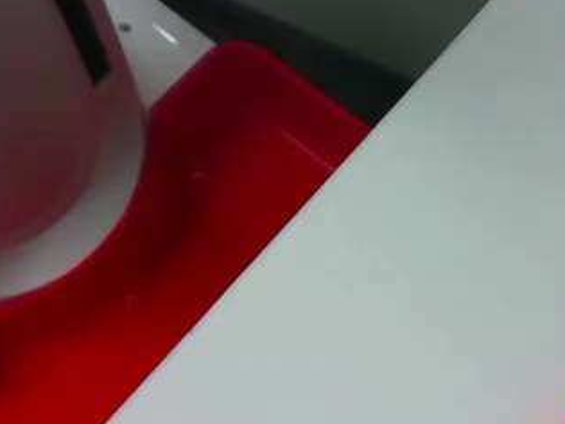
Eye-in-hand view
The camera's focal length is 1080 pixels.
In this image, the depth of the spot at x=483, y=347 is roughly 24.8 cm.
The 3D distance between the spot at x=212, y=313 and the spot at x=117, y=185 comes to 48.6 cm.
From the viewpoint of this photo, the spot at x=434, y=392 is 24.5 cm away.
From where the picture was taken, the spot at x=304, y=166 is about 82.3 cm away.
